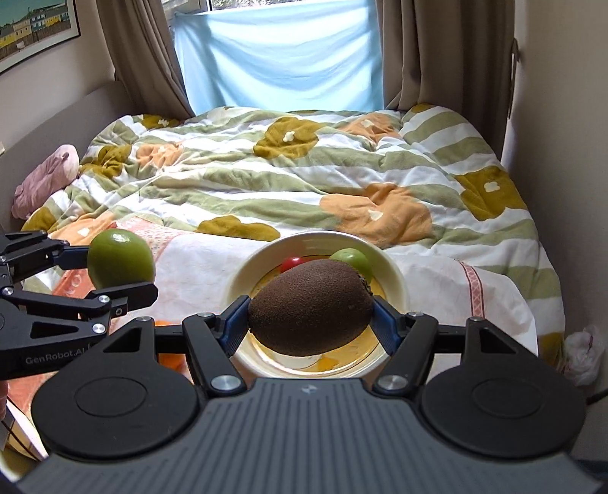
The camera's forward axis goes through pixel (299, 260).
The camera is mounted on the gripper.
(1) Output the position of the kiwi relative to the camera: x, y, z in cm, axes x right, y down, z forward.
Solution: (0.3, 3.1, 11.6)
